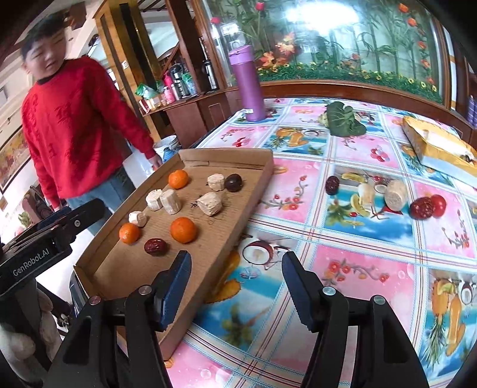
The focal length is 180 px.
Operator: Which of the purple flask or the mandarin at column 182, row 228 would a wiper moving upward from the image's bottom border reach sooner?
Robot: The mandarin.
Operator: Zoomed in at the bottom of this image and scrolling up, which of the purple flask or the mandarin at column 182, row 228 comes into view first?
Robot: The mandarin.
